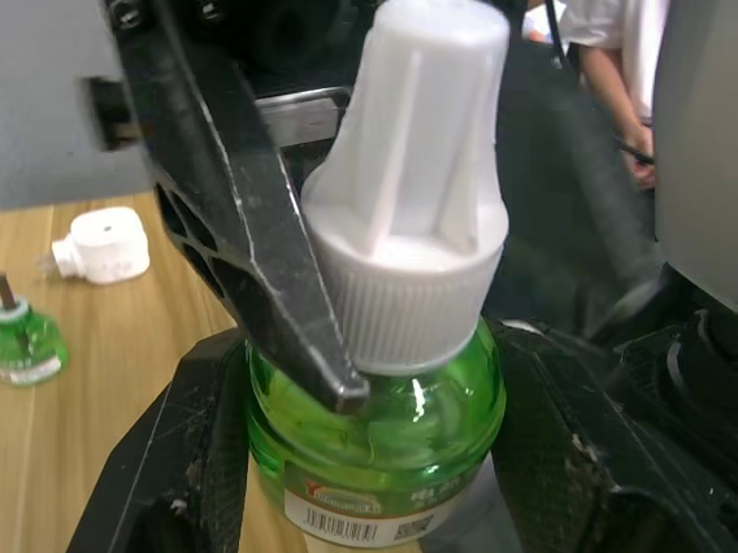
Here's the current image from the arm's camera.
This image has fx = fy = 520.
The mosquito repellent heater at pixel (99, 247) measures 70 millimeters across.
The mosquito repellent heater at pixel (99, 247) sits 374 millimeters from the camera.
